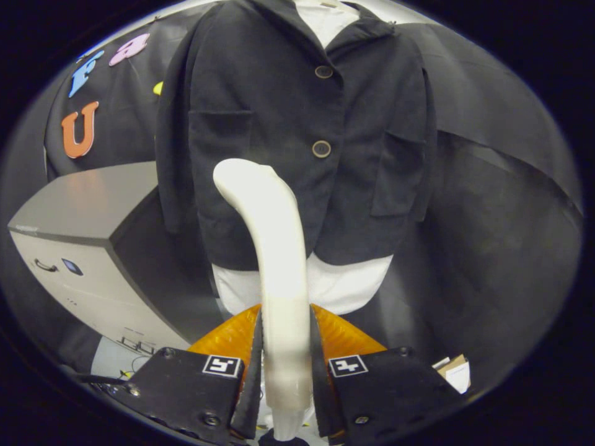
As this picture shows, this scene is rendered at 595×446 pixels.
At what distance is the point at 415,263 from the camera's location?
0.631 m

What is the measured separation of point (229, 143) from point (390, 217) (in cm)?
25.7

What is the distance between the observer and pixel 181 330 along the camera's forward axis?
323 mm

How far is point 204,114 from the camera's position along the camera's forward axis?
178mm

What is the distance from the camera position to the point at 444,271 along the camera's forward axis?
0.503 metres

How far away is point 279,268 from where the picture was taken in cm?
11.1

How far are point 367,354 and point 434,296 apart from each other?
70.5 cm

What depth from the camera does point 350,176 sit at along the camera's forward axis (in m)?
0.248

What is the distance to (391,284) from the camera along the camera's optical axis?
0.762m

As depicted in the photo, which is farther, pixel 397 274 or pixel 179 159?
pixel 397 274

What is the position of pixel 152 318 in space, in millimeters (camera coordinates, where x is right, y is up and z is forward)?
(-269, -204, 253)

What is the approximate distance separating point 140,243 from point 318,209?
0.249 meters

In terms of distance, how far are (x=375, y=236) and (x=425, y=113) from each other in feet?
0.864

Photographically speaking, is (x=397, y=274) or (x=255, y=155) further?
(x=397, y=274)

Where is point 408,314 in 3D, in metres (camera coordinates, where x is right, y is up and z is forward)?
(0.476, -0.441, 0.665)

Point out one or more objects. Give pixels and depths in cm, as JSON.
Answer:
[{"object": "garment steamer", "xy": [266, 210], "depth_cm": 11.8}]

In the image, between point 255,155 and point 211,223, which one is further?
point 211,223

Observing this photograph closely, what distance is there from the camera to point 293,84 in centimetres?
17.4
